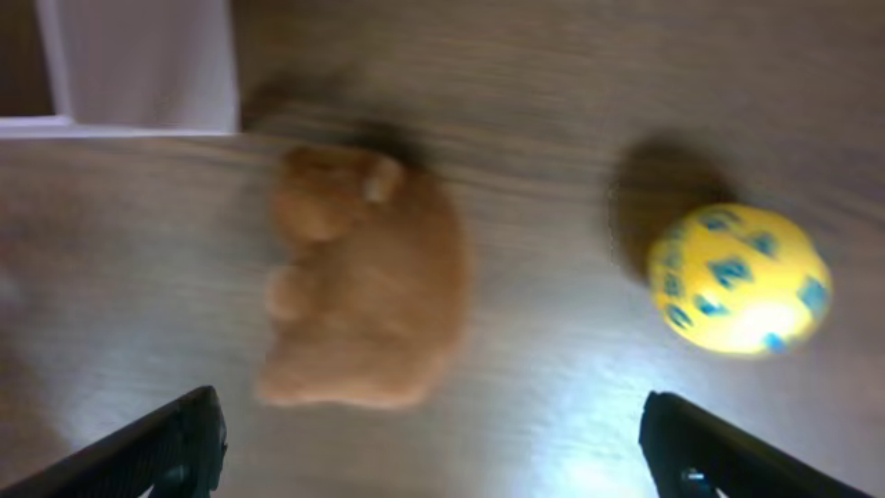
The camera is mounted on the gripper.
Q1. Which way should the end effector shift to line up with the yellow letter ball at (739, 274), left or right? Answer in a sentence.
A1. Aligning the TCP with the yellow letter ball at (739, 274) requires a shift to the right.

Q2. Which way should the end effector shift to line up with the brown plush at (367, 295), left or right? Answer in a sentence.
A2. Aligning the TCP with the brown plush at (367, 295) requires a shift to the left.

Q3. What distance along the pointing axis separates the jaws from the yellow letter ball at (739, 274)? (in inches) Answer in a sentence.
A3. Along the gripper's pointing direction, the yellow letter ball at (739, 274) lies ahead of the fingertips by 3.3 inches.

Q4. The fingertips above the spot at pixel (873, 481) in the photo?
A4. Yes.

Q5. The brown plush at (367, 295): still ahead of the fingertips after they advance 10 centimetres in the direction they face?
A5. no

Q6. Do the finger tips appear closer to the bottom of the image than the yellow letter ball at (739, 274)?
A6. Yes.

